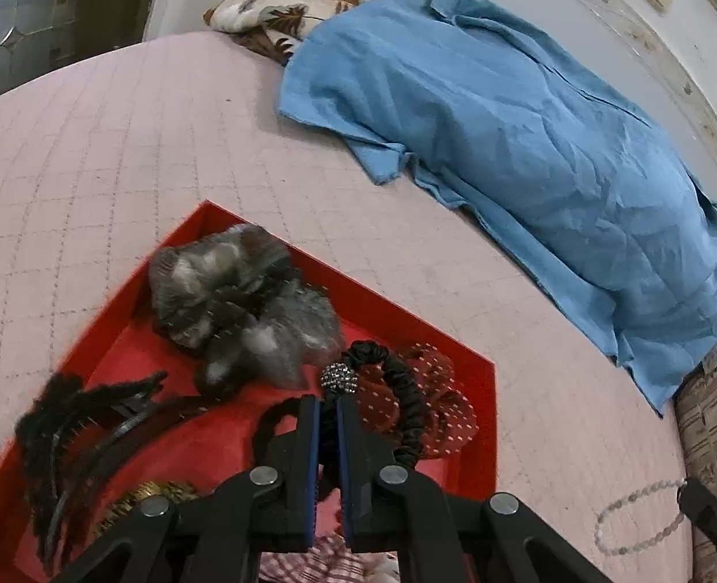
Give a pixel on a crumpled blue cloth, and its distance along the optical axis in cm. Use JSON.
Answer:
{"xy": [534, 123], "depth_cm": 43.9}

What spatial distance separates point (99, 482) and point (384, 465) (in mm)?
109

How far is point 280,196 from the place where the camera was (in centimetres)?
29.8

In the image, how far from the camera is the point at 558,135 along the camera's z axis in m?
0.438

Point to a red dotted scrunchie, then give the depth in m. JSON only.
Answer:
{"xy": [442, 399], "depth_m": 0.203}

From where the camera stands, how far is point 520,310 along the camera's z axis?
394 mm

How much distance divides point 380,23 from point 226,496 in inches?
23.93

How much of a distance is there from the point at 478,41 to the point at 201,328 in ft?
2.151

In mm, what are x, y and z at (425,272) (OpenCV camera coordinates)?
(64, -18, 336)

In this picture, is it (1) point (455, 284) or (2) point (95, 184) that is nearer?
(2) point (95, 184)

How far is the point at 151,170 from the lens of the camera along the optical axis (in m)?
0.242

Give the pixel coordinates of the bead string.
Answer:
(632, 515)

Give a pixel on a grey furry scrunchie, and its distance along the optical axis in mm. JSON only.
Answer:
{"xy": [240, 301], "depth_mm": 159}

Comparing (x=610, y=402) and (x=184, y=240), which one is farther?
(x=610, y=402)

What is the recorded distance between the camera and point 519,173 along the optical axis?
434mm

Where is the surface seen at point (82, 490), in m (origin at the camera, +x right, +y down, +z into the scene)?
(-0.099, 0.071, 0.084)

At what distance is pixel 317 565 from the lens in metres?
0.109

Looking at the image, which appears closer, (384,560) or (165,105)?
(384,560)

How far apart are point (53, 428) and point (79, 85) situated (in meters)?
0.415

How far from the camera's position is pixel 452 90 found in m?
0.416

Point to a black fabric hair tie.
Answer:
(404, 394)

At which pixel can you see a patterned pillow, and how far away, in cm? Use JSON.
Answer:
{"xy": [274, 13], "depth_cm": 42.4}

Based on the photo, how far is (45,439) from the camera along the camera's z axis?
0.082m
